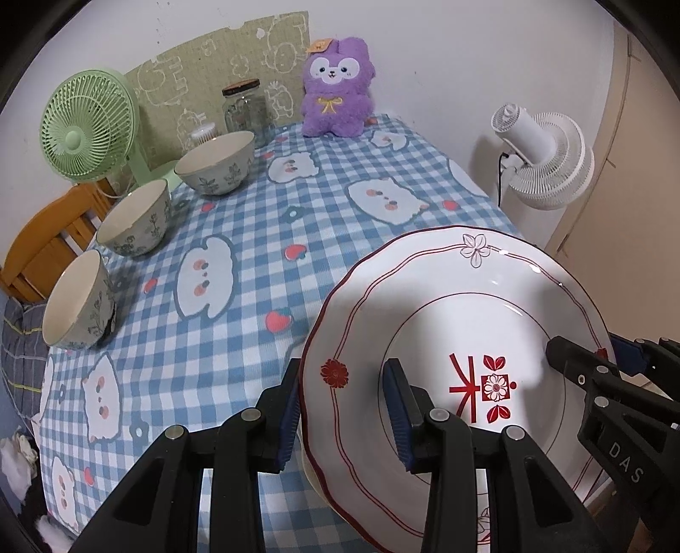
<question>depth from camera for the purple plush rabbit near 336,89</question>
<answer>13.7 inches</answer>
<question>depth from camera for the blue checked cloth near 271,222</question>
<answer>11.3 inches</answer>
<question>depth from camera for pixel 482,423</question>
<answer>4.3 inches</answer>
